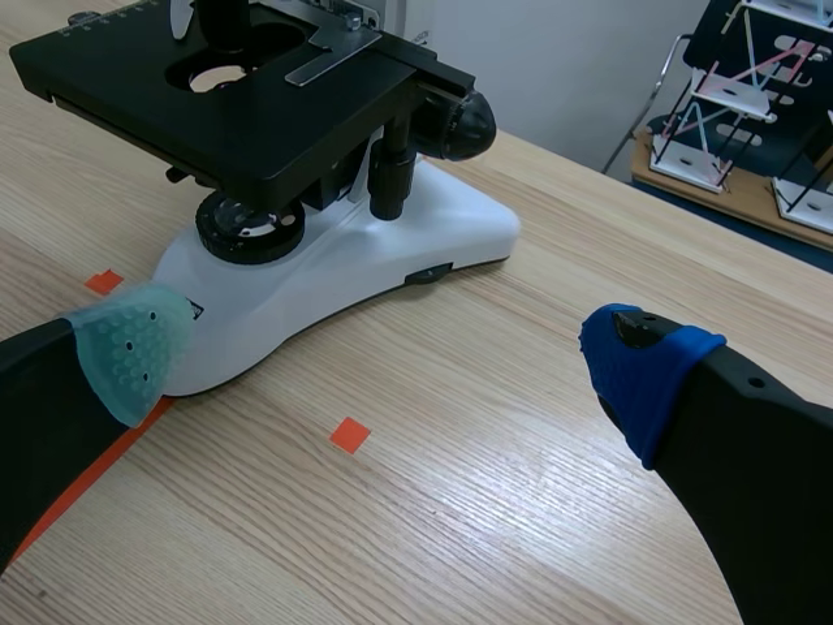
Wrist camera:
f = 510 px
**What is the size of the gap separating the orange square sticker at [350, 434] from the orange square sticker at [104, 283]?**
Approx. 197mm.

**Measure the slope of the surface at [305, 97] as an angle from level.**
Approx. 1 deg.

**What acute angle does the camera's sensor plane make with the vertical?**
Approx. 52 deg.

